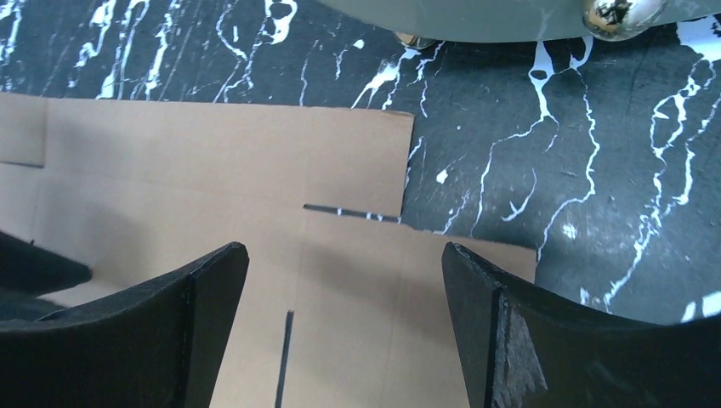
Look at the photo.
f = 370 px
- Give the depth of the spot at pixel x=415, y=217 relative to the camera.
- From where the picture was taken, the spot at pixel x=415, y=217 is about 19.2 cm away.
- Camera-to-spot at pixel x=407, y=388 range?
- The camera is separated from the spot at pixel x=407, y=388 by 18.8 cm.
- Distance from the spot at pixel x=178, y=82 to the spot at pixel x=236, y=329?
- The straight-line distance between the spot at pixel x=236, y=329 and the spot at pixel x=178, y=82 is 17.4 cm.
